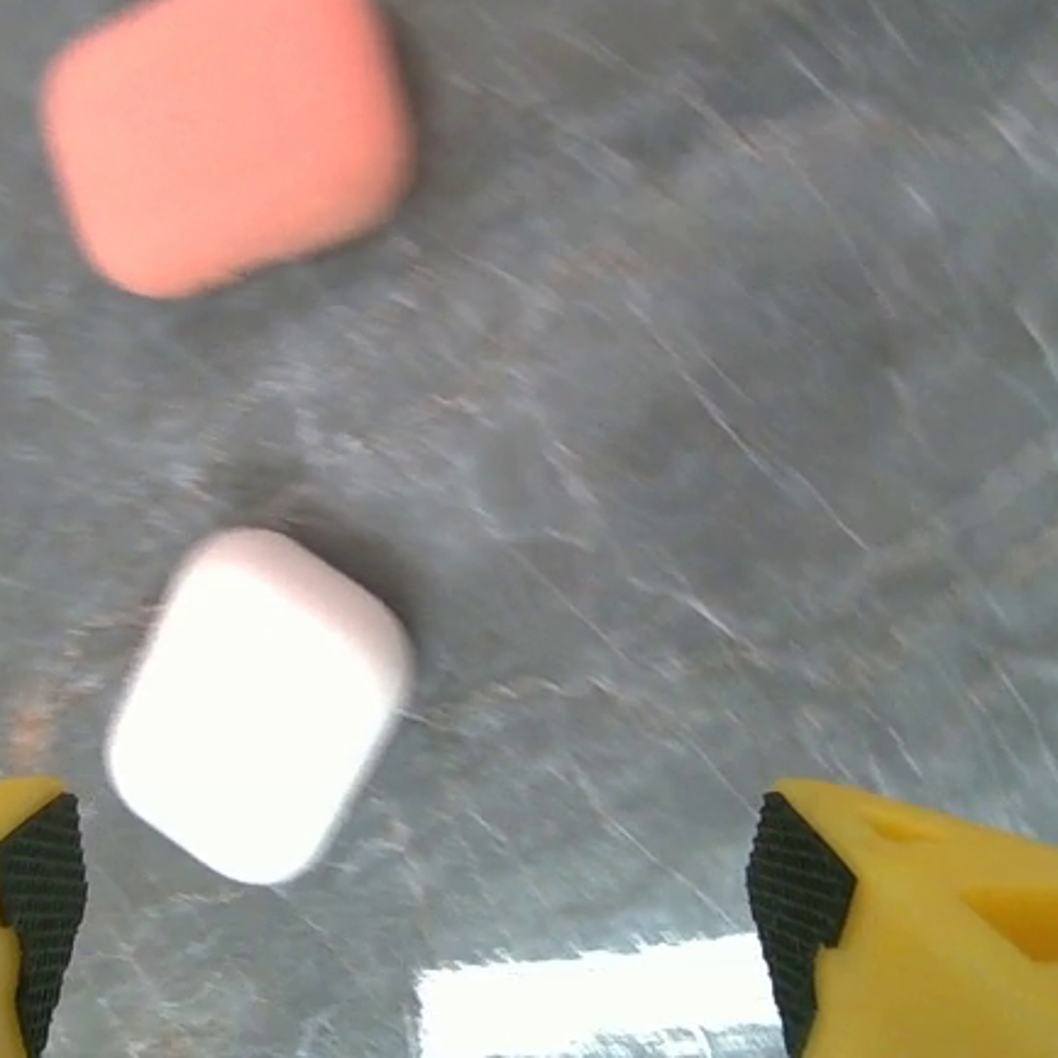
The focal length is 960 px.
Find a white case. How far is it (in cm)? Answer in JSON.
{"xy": [262, 704], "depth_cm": 16.0}
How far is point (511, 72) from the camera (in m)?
0.148
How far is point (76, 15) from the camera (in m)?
0.175
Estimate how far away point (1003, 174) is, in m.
0.127
